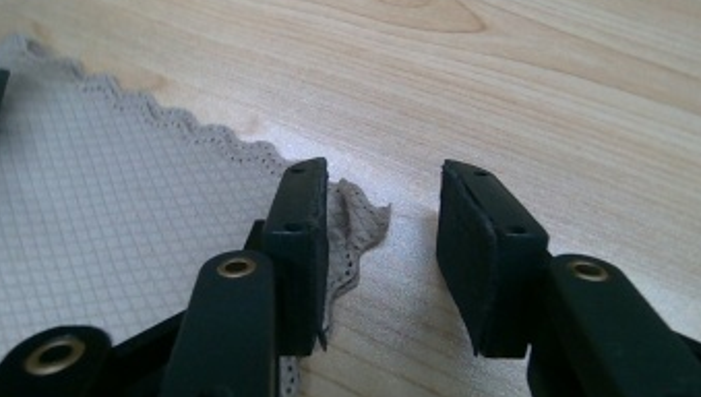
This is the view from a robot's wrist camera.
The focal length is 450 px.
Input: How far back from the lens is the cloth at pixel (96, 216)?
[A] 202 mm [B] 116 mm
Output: [B] 116 mm
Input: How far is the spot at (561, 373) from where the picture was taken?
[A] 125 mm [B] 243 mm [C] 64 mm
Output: [C] 64 mm
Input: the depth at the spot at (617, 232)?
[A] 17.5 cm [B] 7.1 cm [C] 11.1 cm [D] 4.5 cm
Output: [C] 11.1 cm
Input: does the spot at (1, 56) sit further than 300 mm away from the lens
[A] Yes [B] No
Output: [B] No
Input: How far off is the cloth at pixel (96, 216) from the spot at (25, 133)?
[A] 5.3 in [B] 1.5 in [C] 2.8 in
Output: [B] 1.5 in
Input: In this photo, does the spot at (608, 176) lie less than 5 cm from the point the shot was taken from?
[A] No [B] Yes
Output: [A] No
